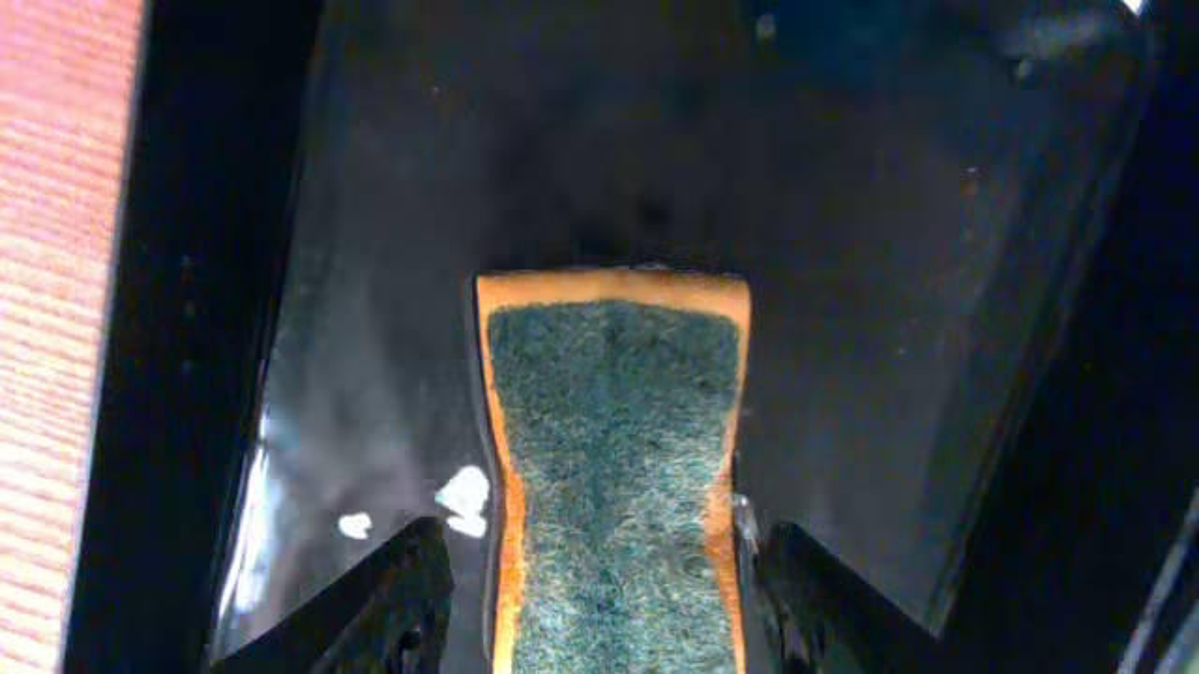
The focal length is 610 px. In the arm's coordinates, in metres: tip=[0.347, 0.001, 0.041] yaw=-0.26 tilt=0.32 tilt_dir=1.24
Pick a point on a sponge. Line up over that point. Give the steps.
Sponge: at (617, 450)
Where the gripper would land: (598, 509)
Offset right in the image ≈ 0.003 m
Offset up in the image ≈ 0.011 m
Image right, in the arm's axes = (cos(yaw), sin(yaw)) = (cos(-0.26), sin(-0.26)) = (0.966, -0.257)
Image up, in the arm's axes = (-sin(yaw), cos(yaw)) = (0.257, 0.966)
Move = offset right × image right + offset up × image up = 0.003 × (0.966, -0.257) + 0.011 × (0.257, 0.966) = (0.006, 0.010) m
Goal = tip + move = (0.347, 0.001) + (0.006, 0.010) = (0.353, 0.011) m
Length of the move = √(0.006² + 0.010²) = 0.012 m
Lined up already (within 0.02 m)? 0.012 < 0.02, so yes
